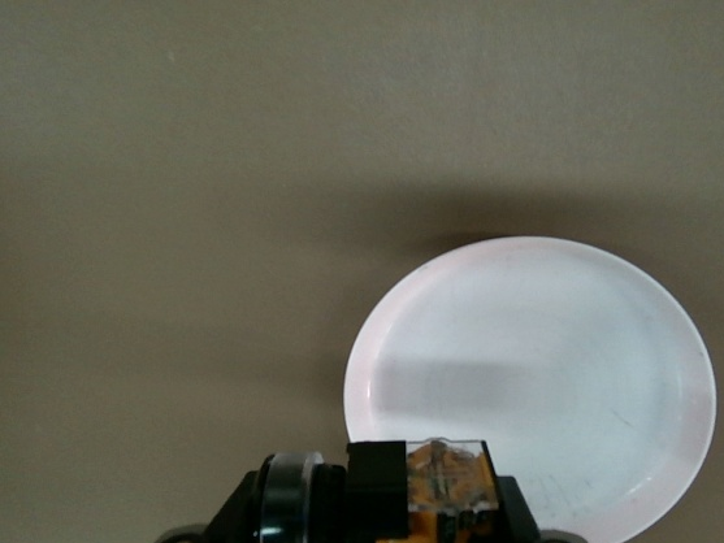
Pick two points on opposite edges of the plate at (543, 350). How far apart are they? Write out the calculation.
Real span ~ 17.7 cm
Opposite edges: (381, 300), (706, 451)
Span in the image = sqrt((706 - 381)**2 + (451 - 300)**2) = 358 px
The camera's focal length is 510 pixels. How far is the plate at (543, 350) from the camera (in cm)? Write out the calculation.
Depth = focal length * real span / span in the image = 510 * 17.7 / 358 = 25.2 cm
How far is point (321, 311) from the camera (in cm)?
27.8
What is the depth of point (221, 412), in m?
0.31
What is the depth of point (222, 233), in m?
0.27
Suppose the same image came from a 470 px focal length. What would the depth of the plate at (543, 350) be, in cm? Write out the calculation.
Depth = focal length * real span / span in the image = 470 * 17.7 / 358 = 23.2 cm
